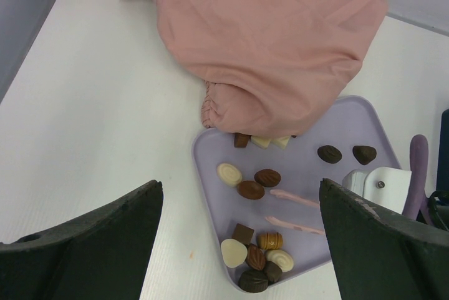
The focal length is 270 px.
### Relative to the lilac tray at (348, 127), is the camera's pointing error a leftward one?
a. no
b. yes
b

### Would the lilac tray at (348, 127) be on the left or right hand side of a person looking over the camera's shoulder?
a. right
b. left
a

